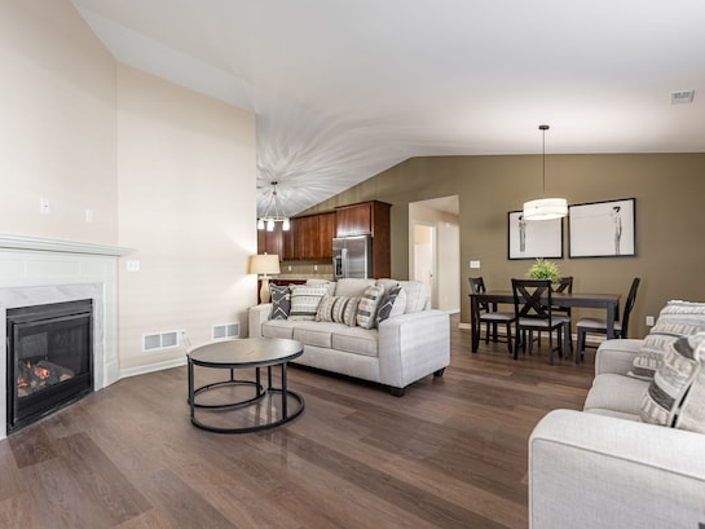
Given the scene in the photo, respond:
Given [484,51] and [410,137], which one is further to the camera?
[410,137]

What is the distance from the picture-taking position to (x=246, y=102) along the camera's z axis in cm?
450

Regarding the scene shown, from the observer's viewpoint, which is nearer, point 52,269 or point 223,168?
point 52,269

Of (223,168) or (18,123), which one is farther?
(223,168)

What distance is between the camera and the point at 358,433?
2291mm

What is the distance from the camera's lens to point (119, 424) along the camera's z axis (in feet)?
8.05

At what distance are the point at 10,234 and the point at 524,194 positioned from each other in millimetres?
5847

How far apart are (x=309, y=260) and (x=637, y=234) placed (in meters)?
6.03

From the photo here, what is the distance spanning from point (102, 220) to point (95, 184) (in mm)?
319

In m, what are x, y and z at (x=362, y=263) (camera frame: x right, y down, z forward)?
(0.19, -0.02, 7.05)

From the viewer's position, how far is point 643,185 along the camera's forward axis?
4.82 metres

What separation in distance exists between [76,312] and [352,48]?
9.98 ft

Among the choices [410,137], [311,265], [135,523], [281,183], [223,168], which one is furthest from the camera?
[311,265]

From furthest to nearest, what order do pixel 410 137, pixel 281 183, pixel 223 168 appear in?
pixel 281 183, pixel 410 137, pixel 223 168

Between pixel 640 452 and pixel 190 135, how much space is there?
14.7 feet

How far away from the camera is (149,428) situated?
2.39m

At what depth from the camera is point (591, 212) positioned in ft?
16.9

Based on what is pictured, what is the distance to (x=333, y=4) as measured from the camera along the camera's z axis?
2535 mm

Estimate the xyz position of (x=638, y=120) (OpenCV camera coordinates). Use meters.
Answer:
(2.81, -1.41, 3.76)

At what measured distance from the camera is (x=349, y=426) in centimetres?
240

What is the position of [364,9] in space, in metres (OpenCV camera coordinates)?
(0.08, -1.70, 2.54)

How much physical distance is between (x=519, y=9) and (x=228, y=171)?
332 centimetres

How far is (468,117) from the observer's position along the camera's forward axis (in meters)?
4.20
